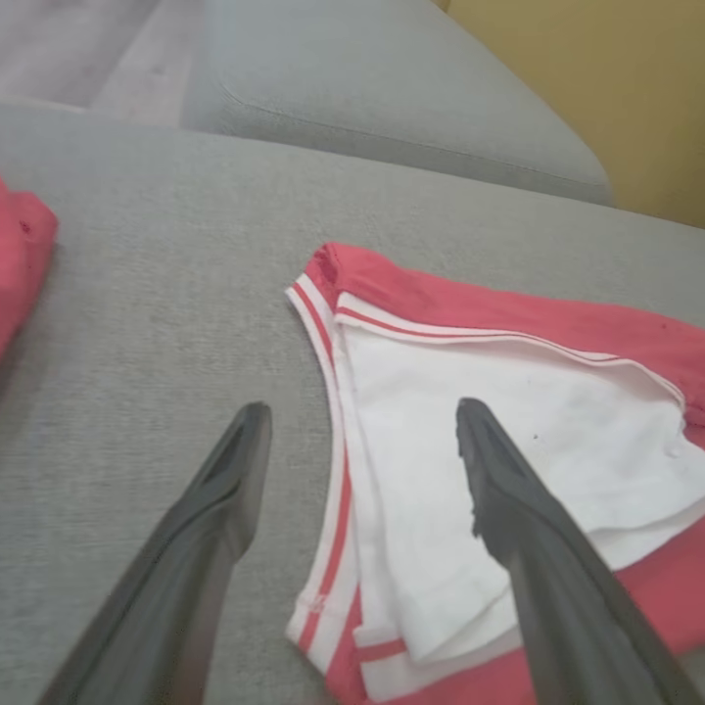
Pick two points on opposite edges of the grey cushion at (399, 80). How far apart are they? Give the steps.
Real size ≈ 51.5 cm
Edges: (200, 44), (549, 108)
Apparent size = √((549 − 200)² + (108 − 44)²) = 355 px
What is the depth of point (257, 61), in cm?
53.1
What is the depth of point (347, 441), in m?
0.172
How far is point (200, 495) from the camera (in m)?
0.080
